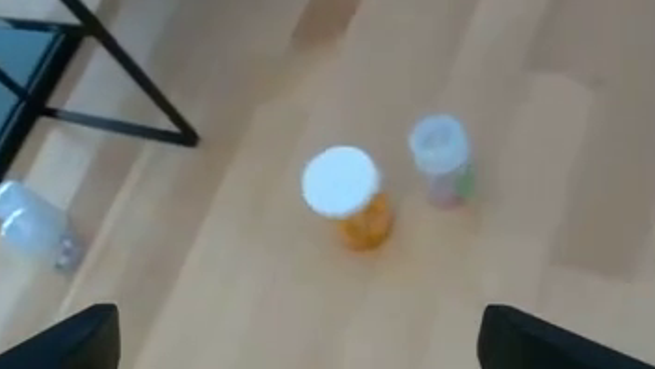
(1) Suppose the white cap near (341, 176) gets towed away from the white bottle near (36, 224). Which side of the white cap near (341, 176) is at the front, left or right?
Solution: Right
(2) If the white cap near (341, 176) and the white bottle near (36, 224) were accidentally swapped, on which side of the white cap near (341, 176) would the white bottle near (36, 224) then be, left or right?
Solution: Right
